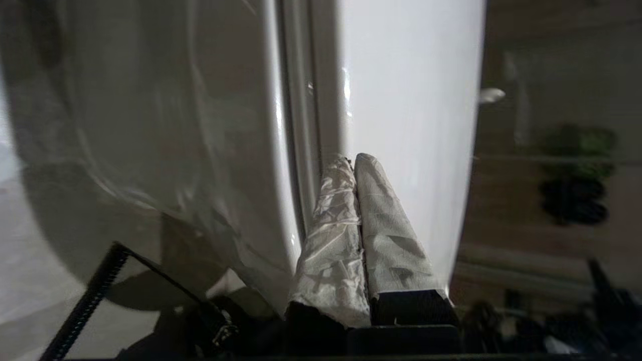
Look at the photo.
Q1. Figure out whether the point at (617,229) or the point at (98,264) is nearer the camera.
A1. Going with the point at (98,264).

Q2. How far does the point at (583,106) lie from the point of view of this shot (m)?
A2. About 1.39 metres.

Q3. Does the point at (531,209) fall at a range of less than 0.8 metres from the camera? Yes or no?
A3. No.

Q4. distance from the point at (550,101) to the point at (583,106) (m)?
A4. The distance is about 0.12 metres.

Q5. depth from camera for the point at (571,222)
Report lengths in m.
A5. I'd say 1.40 metres.

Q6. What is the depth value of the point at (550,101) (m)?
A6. About 1.46 metres.

